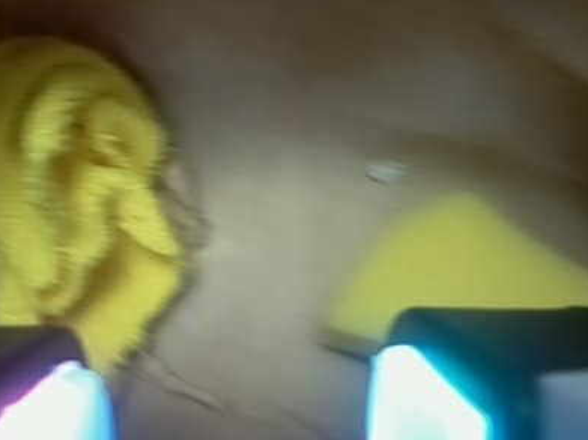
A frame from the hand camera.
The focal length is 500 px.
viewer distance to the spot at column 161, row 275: 12 cm
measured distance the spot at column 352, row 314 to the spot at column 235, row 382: 3 cm
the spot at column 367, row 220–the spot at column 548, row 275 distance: 5 cm
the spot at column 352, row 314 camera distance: 13 cm
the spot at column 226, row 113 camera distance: 14 cm
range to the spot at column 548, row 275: 14 cm
